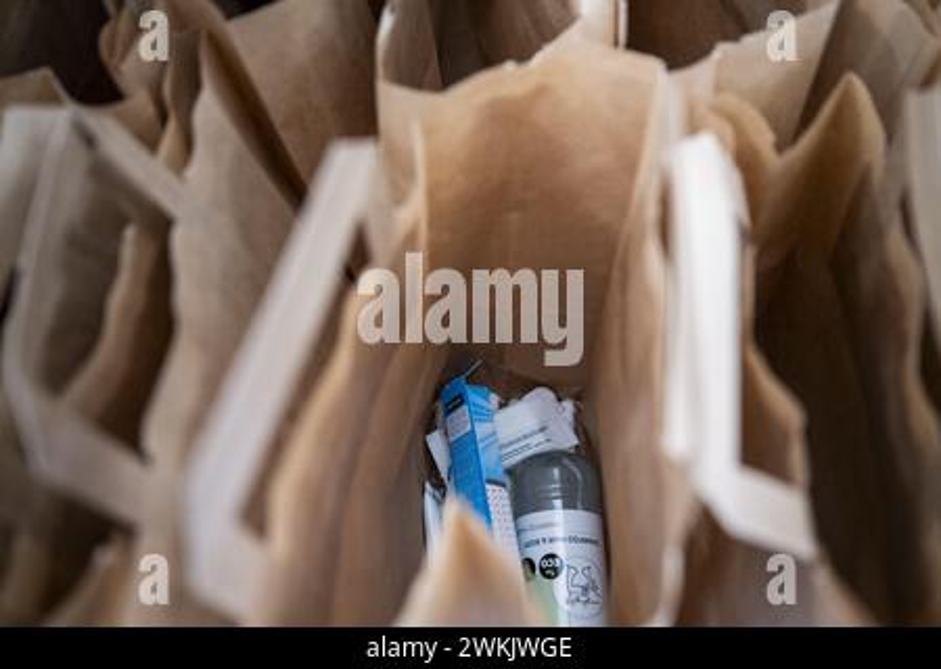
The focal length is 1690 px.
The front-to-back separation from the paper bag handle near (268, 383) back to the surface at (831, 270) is 8.1 in.
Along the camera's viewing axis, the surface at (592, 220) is 33.8 in out.
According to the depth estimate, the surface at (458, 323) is 36.0 in from the camera.
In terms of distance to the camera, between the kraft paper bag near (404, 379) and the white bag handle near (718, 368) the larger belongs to the kraft paper bag.
